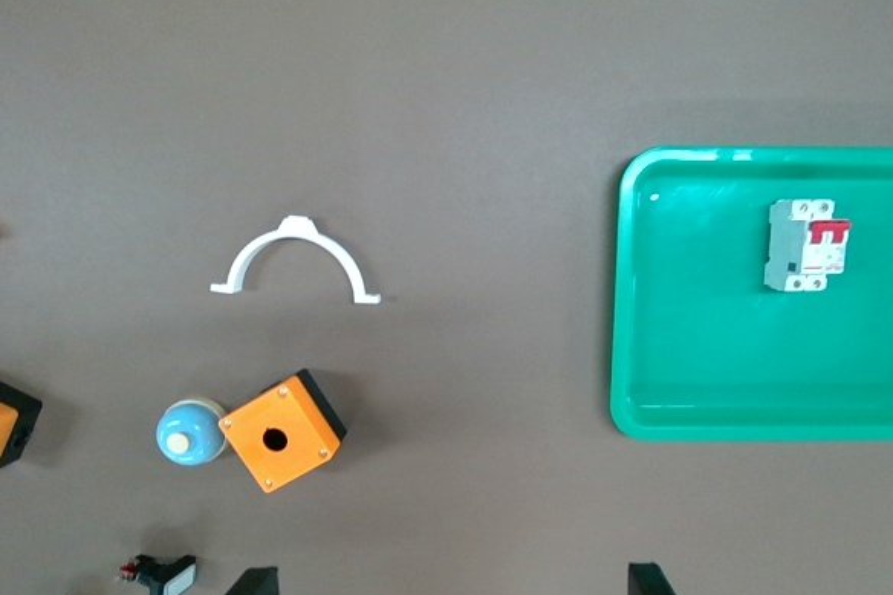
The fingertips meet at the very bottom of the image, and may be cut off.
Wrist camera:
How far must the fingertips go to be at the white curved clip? 43.2cm
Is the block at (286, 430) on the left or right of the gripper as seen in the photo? Left
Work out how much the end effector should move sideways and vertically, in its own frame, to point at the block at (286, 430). Left 16.5cm and down 4.2cm
